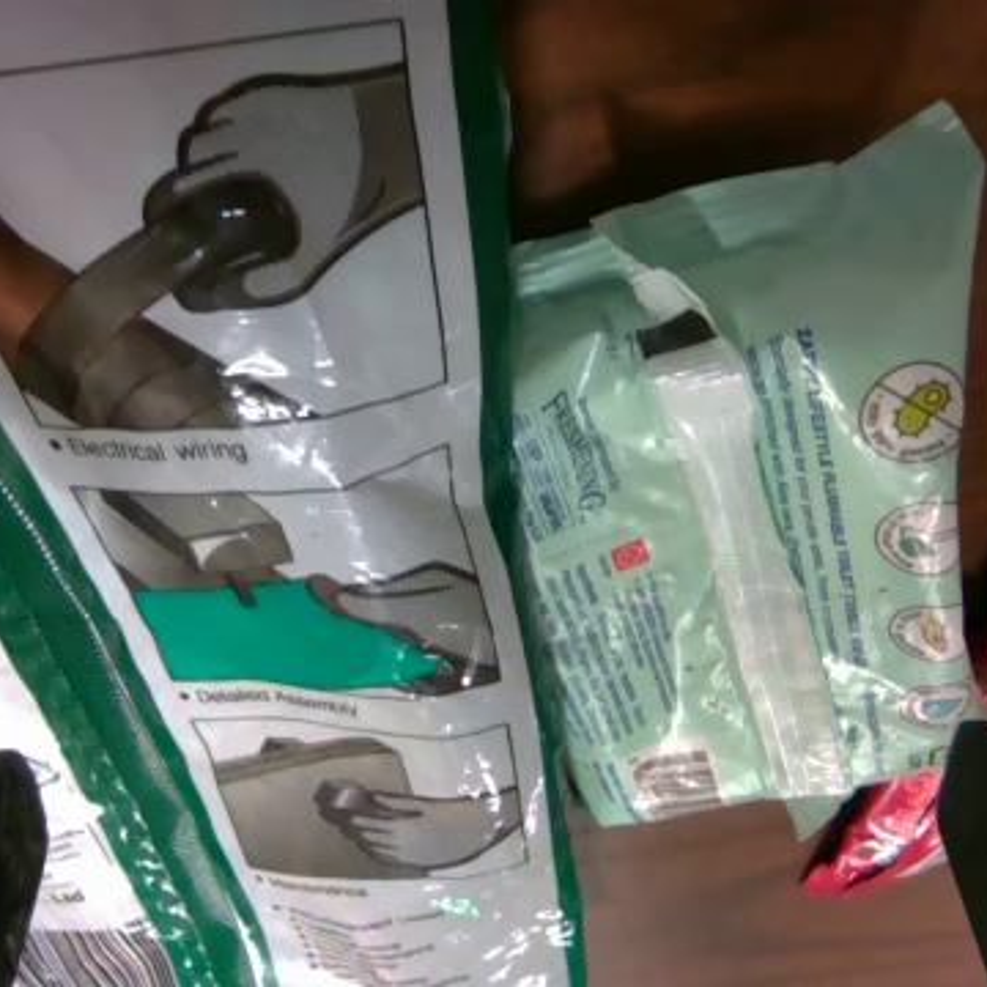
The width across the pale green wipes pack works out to 5.6 cm.
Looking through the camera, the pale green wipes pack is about 10.9 cm away.
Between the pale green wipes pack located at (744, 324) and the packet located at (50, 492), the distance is 9.0 cm.
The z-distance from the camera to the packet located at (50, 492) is 11.4 cm.
